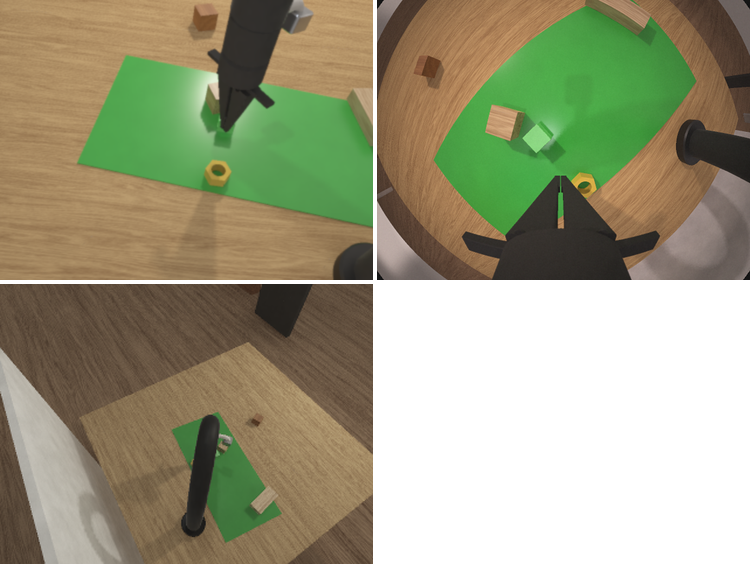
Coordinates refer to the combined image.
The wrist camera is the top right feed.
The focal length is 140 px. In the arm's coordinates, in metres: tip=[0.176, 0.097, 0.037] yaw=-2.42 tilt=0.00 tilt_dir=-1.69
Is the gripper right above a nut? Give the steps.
Nut: pixel (589, 188)
Spot straight below the gripper: (560, 163)
Gap right in the picture ≈ 0.043 m
Gap up in the picture ≈ -0.038 m
Picture right, in the arm's axes = (cos(yaw), sin(yaw)) = (cos(-2.42), sin(-2.42)) = (-0.751, -0.661)
Picture up, in the arm's axes = (-sin(yaw), cos(yaw)) = (0.661, -0.751)
Move = gap right · picture right + gap up · picture up = 0.043 · (-0.751, -0.661) + (-0.038) · (0.661, -0.751) = (-0.057, 0.000) m
Target = tip + move = (0.176, 0.097) + (-0.057, 0.000) = (0.119, 0.097) m
Distance to move = √((-0.057)² + 0.000²) = 0.057 m
Lined up (within 0.02 m)? 0.057 ≥ 0.02, so no
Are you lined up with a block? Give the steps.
Block: pixel (537, 137)
Spot straight below the gripper: (560, 163)
Gap right in the picture ≈ -0.028 m
Gap up in the picture ≈ 0.041 m
Picture right, in the arm's axes = (cos(yaw), sin(yaw)) = (cos(-2.42), sin(-2.42)) = (-0.751, -0.661)
Picture up, in the arm's axes = (-sin(yaw), cos(yaw)) = (0.661, -0.751)
Move = gap right · picture right + gap up · picture up = -0.028 · (-0.751, -0.661) + 0.041 · (0.661, -0.751) = (0.048, -0.012) m
Target = tip + move = (0.176, 0.097) + (0.048, -0.012) = (0.224, 0.085) m
Distance to move = √(0.048² + (-0.012)²) = 0.049 m
Lined up (within 0.02 m)? 0.049 ≥ 0.02, so no
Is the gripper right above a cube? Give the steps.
Cube: pixel (505, 122)
Spot straight below the gripper: (560, 163)
Gap right in the picture ≈ -0.066 m
Gap up in the picture ≈ 0.061 m
Picture right, in the arm's axes = (cos(yaw), sin(yaw)) = (cos(-2.42), sin(-2.42)) = (-0.751, -0.661)
Picture up, in the arm's axes = (-sin(yaw), cos(yaw)) = (0.661, -0.751)
Move = gap right · picture right + gap up · picture up = -0.066 · (-0.751, -0.661) + 0.061 · (0.661, -0.751) = (0.090, -0.002) m
Target = tip + move = (0.176, 0.097) + (0.090, -0.002) = (0.266, 0.095) m
Distance to move = √(0.090² + (-0.002)²) = 0.090 m
Lined up (within 0.02 m)? 0.090 ≥ 0.02, so no
